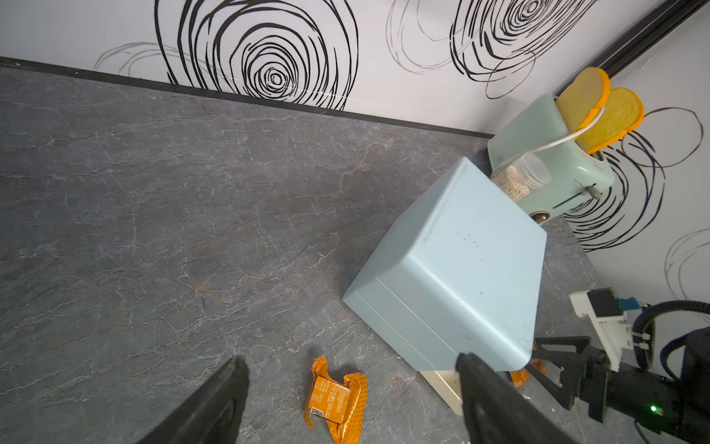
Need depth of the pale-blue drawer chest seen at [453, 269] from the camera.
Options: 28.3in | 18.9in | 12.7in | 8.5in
8.5in
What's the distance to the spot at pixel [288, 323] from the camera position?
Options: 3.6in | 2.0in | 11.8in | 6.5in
11.8in
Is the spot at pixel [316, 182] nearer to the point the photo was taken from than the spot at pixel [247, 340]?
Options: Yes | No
No
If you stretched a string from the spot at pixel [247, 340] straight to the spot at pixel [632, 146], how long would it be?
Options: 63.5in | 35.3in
35.3in
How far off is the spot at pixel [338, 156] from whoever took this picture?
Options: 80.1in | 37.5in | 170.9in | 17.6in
17.6in
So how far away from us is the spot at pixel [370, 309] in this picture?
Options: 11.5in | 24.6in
11.5in
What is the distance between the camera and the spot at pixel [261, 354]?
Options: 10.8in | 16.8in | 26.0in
10.8in
